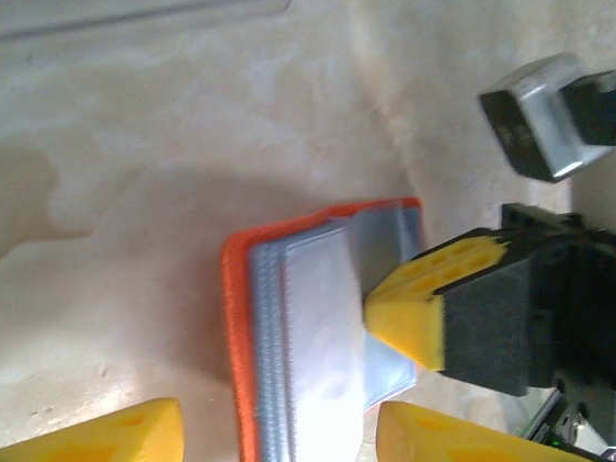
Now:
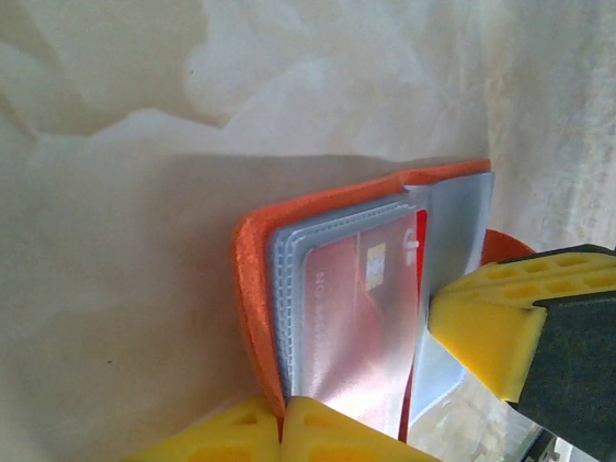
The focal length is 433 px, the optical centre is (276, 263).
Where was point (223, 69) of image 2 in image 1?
[79, 197]
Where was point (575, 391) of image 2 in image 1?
moved
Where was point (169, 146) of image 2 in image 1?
[47, 261]
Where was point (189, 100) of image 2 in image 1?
[56, 226]
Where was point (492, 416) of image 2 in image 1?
[475, 394]
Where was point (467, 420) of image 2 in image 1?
[438, 402]
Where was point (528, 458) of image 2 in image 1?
[544, 424]
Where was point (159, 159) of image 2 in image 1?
[42, 272]
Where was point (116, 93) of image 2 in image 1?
out of view
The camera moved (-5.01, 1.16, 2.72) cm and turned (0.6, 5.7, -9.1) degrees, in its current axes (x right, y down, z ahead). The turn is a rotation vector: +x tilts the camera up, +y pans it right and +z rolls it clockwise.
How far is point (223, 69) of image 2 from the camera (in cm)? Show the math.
Match in image 1: (79, 197)
Lens distortion: small
Without the rotation = (79, 197) rotated by (-0.6, -5.7, 9.1) degrees = (39, 163)
Disparity in x = 39 - 223 = -184 px
Pixels from centre = 39 - 276 = -237 px
Depth = (focal length · move right - pixels from centre · move ahead) / disparity = (433 · (-5.01) - (-237) · 2.72) / (-184) = (-2169.33 - (-644.64)) / (-184) = -1524.69 / (-184) = 8.3 cm
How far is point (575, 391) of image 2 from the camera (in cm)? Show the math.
Match in image 1: it moved, so can't triangulate
Depth by eye ≈ 12.9 cm
